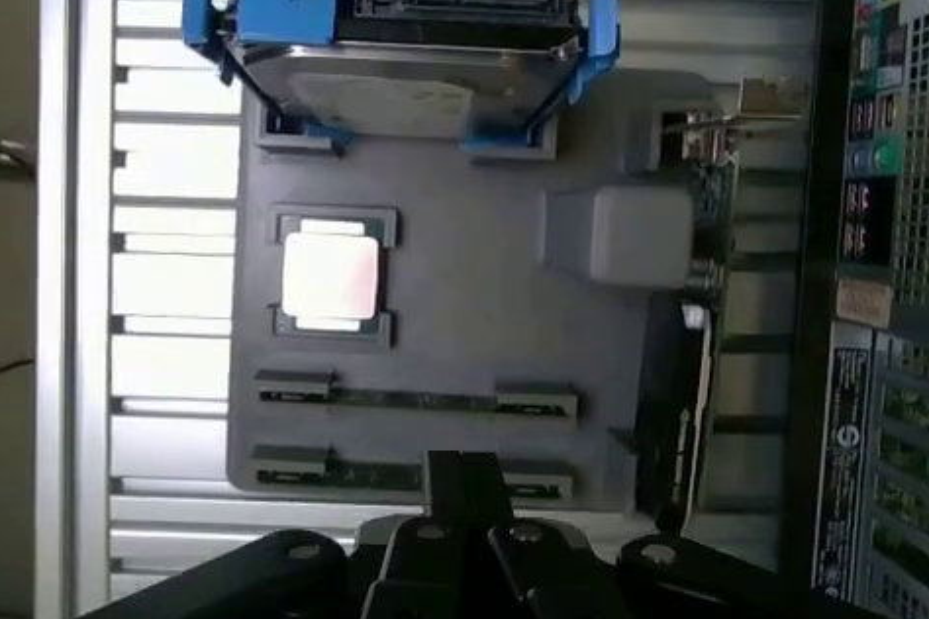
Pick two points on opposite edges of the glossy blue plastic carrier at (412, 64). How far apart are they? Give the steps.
True size: about 11.5 cm
Edge pixels: (187, 44), (591, 81)
Size in the image = sqrt((591 - 187)^2 + (81 - 44)^2) = 406 px
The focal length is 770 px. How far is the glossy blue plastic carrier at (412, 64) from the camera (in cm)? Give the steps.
Distance from the camera = focal length * true size / size in the image = 770 * 11.5 / 406 = 21.8 cm
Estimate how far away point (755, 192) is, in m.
0.363
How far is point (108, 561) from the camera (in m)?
0.378
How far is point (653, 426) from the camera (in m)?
0.308
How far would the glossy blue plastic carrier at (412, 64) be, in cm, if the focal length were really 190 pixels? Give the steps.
Distance from the camera = focal length * true size / size in the image = 190 * 11.5 / 406 = 5.4 cm
